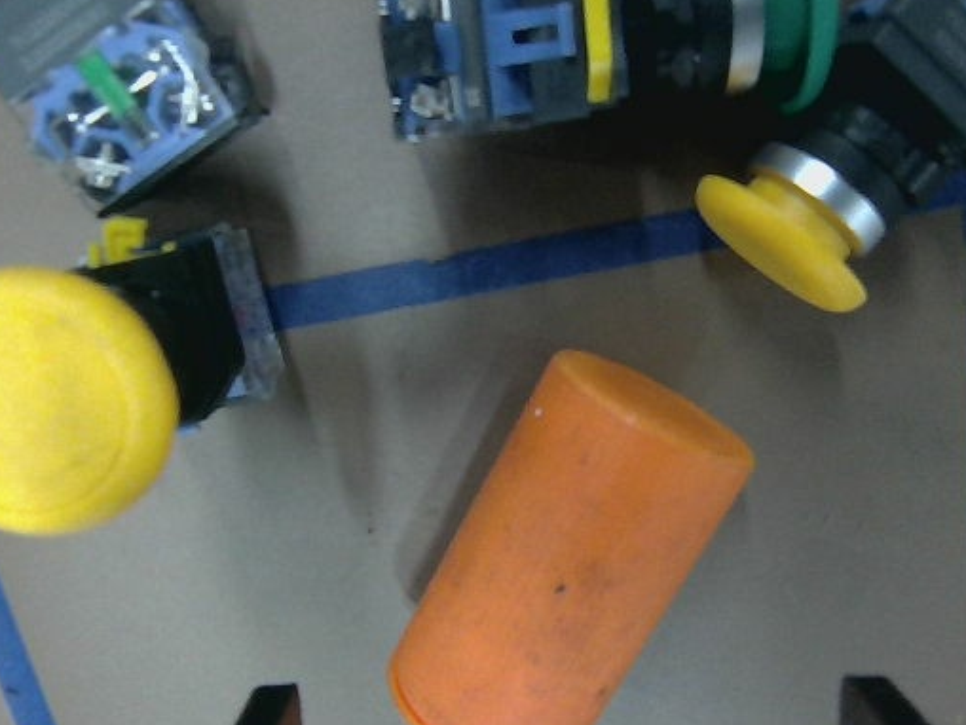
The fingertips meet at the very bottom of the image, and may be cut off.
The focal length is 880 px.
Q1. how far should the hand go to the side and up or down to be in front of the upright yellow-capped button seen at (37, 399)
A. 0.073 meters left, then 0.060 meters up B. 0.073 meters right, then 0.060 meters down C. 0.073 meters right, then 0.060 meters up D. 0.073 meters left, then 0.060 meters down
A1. A.

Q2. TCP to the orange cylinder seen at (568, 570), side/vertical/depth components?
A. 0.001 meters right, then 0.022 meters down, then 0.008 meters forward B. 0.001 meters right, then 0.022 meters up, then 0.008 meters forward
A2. B.

